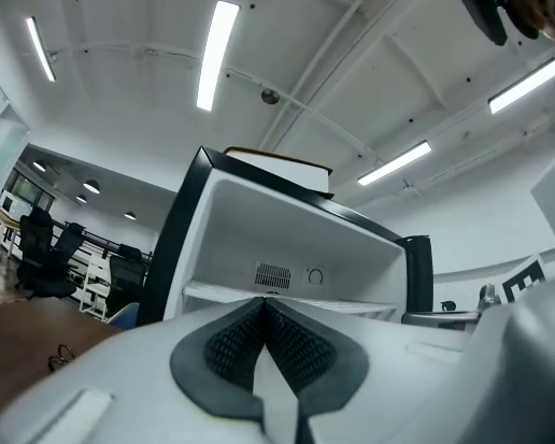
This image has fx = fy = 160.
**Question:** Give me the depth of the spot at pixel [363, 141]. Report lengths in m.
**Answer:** Roughly 2.371 m.

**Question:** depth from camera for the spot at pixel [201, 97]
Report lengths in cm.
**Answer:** Approximately 137.9 cm.

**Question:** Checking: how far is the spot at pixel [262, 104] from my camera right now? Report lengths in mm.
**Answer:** It's 2116 mm away.

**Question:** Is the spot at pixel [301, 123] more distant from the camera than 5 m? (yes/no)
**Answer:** no

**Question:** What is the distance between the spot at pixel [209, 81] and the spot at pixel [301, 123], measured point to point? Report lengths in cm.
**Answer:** Somewhere around 140.5 cm.

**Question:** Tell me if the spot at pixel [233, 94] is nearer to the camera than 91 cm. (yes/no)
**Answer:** no

